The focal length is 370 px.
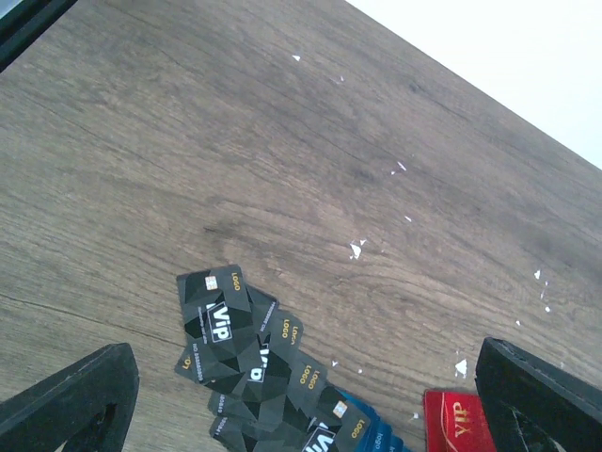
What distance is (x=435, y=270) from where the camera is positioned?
0.412m

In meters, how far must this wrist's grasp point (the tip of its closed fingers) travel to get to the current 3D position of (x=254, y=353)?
0.215

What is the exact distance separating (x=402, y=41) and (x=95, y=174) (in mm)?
471

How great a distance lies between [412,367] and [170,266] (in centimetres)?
24.4

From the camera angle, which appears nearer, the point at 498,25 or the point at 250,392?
the point at 250,392

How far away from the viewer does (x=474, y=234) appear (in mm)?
459

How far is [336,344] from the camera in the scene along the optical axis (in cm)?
33.3

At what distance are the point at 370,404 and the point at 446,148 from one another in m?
0.346

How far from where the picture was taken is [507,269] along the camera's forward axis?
0.461 m

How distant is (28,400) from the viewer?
6.3 cm

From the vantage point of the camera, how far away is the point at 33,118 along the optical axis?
0.299 m

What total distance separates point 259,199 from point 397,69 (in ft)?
1.029

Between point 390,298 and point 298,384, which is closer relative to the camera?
point 298,384

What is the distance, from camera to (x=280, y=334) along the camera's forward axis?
0.310 metres

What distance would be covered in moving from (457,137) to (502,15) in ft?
0.560

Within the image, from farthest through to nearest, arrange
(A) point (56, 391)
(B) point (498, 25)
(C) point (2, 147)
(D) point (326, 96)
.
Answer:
(B) point (498, 25)
(D) point (326, 96)
(C) point (2, 147)
(A) point (56, 391)

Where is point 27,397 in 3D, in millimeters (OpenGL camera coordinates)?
(-49, -30, -64)

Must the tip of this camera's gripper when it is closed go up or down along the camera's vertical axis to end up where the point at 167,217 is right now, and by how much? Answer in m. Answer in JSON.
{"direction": "up", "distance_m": 0.045}

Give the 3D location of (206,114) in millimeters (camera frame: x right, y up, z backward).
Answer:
(-98, 115, -367)

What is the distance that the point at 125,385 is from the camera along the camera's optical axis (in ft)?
0.293

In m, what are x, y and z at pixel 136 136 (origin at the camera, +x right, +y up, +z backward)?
(-0.151, 0.084, -0.329)

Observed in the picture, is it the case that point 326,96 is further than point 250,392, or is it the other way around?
point 326,96

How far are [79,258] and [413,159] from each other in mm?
377

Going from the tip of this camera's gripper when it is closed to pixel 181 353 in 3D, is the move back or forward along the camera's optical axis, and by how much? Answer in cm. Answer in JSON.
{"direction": "forward", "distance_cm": 18.4}

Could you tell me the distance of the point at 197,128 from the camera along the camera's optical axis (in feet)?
1.170

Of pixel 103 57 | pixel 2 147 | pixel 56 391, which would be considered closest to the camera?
pixel 56 391

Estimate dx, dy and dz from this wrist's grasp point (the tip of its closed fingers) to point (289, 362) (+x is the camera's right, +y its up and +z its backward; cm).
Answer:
(-1.3, -7.5, -20.9)
